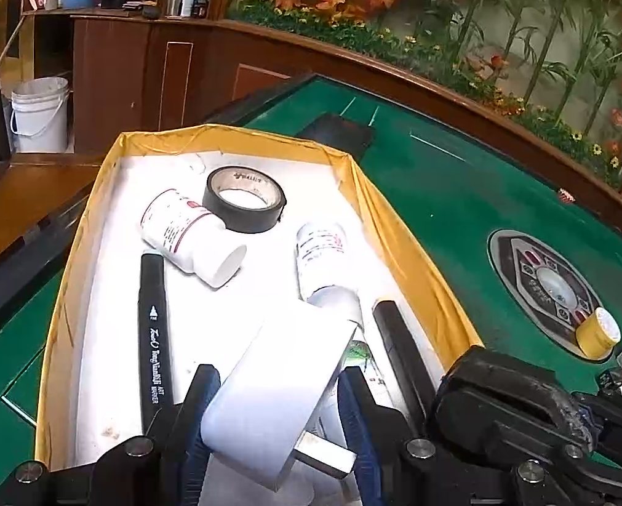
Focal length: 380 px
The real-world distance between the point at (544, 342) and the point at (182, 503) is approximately 319 millimeters.
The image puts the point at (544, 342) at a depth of 278 millimeters.
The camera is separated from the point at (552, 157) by 1199 millimeters.
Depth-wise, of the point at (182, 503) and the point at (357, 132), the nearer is the point at (182, 503).
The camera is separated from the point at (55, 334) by 116 millimeters.
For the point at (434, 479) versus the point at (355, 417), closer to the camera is the point at (434, 479).
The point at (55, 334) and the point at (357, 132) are 438 millimeters apart.
